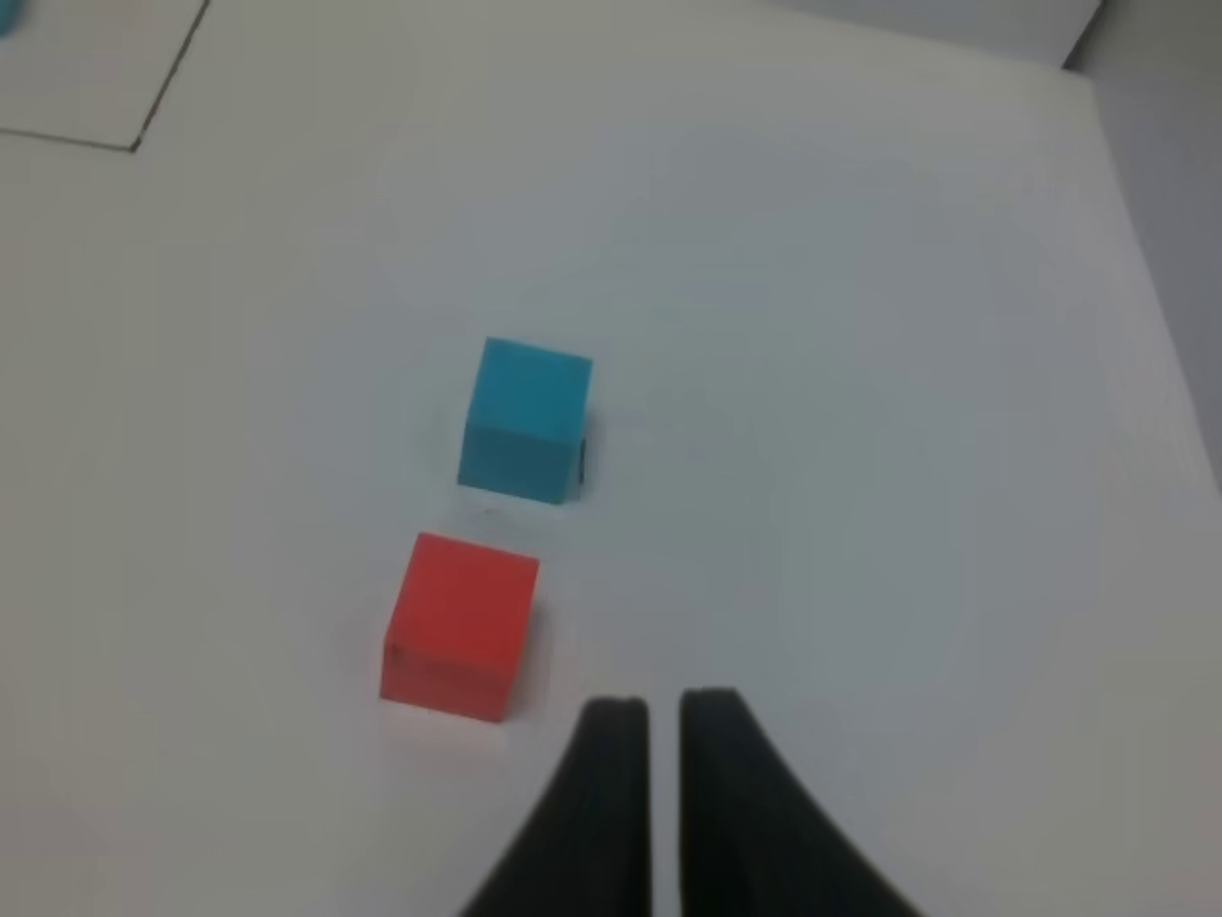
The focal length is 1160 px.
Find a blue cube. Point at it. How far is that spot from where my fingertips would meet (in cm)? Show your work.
Where the fingertips would meet: at (639, 750), depth ≈ 12.0 cm
Blue cube: at (526, 419), depth ≈ 41.1 cm
Forward = object depth - fingertip depth = 41.1 - 12.0 = 29.1 cm
Right of the fingertips ≈ -3.4 cm
Down from the fingertips ≈ -4.5 cm
Distance = √(forward² + right² + down²) = √(29.1² + (-3.4)² + (-4.5)²) = 29.6 cm
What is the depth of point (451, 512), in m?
0.430
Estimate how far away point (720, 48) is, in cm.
64.9
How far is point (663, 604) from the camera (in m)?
0.422
